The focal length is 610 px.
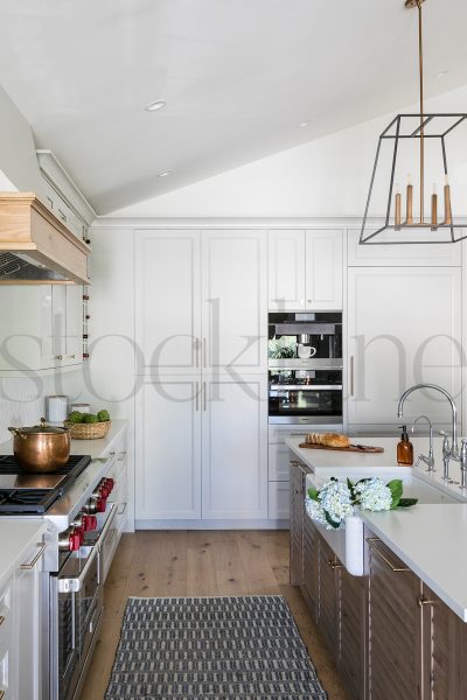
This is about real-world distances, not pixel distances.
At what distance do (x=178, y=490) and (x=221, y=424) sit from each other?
2.00 feet

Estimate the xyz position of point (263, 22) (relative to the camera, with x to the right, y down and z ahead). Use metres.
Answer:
(0.12, -1.27, 2.37)

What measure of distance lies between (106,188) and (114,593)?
8.15 ft

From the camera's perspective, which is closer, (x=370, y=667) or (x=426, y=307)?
(x=370, y=667)

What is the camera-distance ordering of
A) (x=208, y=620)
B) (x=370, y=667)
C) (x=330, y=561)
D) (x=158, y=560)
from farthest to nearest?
1. (x=158, y=560)
2. (x=208, y=620)
3. (x=330, y=561)
4. (x=370, y=667)

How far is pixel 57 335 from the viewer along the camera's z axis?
3.54 metres

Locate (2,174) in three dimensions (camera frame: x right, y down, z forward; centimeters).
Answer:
(-81, -61, 213)

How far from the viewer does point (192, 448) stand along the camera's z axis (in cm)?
469

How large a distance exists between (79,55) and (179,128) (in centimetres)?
114

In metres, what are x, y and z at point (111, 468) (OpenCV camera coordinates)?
(-0.75, 0.73, 3.74)

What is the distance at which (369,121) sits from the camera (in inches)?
187

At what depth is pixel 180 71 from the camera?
255 cm

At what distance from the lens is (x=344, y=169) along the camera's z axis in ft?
15.6

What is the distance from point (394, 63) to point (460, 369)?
2.38 meters

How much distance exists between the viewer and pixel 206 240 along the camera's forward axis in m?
4.70

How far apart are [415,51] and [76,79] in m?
2.00

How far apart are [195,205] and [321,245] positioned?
3.35ft

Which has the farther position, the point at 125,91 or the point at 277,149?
the point at 277,149

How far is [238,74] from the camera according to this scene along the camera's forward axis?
280 centimetres

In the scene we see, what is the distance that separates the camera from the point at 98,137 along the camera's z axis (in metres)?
3.02

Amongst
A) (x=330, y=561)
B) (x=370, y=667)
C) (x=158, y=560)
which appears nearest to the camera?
(x=370, y=667)

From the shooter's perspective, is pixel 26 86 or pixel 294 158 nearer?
pixel 26 86

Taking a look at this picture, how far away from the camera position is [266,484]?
472cm
